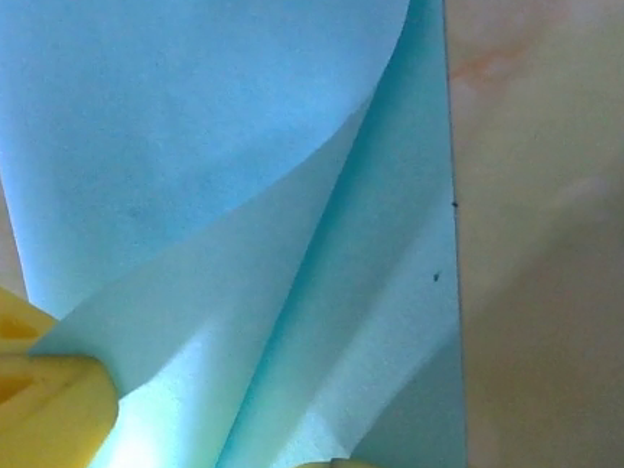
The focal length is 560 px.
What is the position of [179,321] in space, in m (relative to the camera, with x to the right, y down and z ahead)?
(-0.021, 0.014, 0.089)

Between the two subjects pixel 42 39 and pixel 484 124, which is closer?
pixel 484 124

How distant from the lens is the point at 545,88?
0.205 feet

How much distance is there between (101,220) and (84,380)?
0.038 meters

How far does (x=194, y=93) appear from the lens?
0.091m

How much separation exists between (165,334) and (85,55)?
0.054m

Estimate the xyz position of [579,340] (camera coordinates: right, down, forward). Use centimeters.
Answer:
(3.2, 1.3, 6.6)

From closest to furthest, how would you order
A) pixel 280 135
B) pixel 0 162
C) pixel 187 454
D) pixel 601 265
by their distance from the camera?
pixel 601 265, pixel 280 135, pixel 187 454, pixel 0 162

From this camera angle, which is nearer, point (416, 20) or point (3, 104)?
point (416, 20)

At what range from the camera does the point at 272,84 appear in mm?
83

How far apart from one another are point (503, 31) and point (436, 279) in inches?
1.23

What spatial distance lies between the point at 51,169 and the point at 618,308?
0.107 meters

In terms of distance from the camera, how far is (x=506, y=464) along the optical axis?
74 mm

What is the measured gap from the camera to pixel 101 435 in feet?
0.290

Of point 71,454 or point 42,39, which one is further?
point 42,39

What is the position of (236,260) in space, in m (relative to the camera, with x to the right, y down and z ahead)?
(-0.011, 0.004, 0.084)

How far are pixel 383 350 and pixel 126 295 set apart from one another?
0.040m

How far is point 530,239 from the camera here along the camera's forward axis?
6.7 centimetres

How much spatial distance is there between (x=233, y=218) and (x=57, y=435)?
4.0 cm

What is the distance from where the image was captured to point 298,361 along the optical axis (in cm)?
9.0

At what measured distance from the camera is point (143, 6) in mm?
94

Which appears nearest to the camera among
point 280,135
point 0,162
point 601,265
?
point 601,265

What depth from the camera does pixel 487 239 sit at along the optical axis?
2.74 inches
